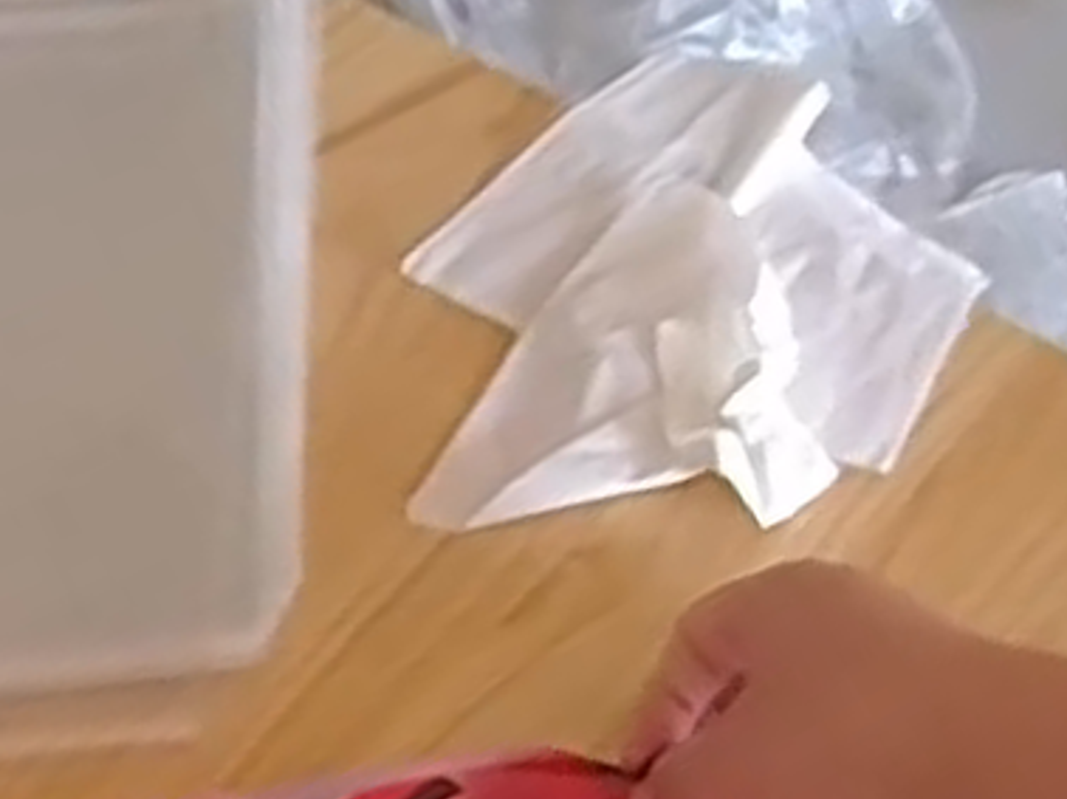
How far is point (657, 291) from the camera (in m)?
0.694
